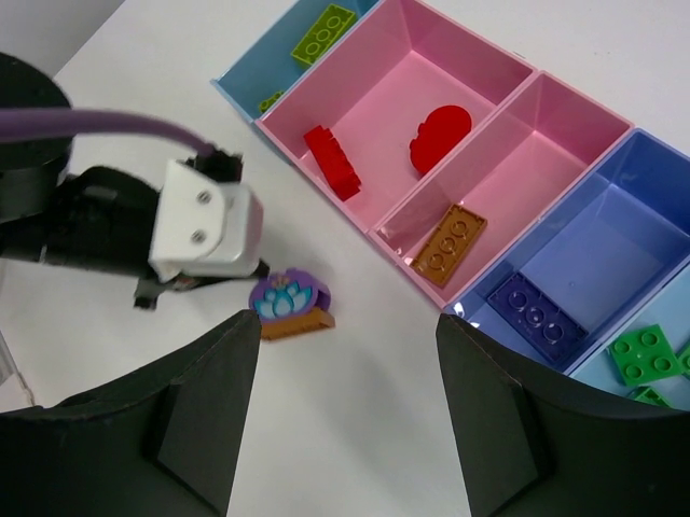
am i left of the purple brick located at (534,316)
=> yes
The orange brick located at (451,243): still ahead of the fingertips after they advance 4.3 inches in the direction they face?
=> yes
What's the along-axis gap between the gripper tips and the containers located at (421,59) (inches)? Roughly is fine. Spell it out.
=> thirteen inches
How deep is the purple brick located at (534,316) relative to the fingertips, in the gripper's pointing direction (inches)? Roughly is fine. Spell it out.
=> three inches
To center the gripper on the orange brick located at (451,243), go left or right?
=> right
